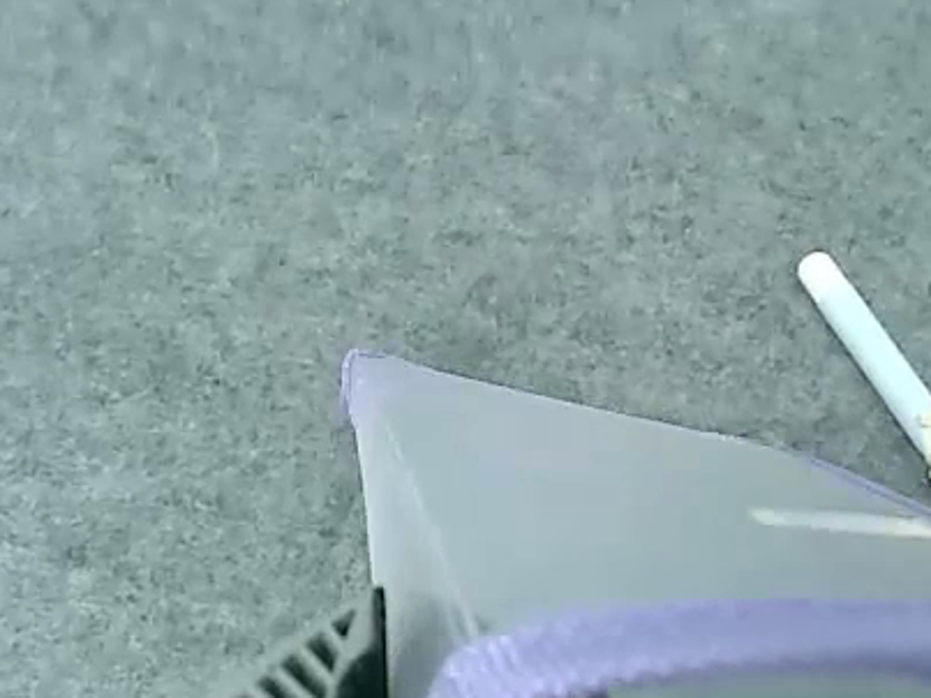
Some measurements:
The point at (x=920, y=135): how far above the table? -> Approximately 0.000 m
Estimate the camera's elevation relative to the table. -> Approximately 0.284 m
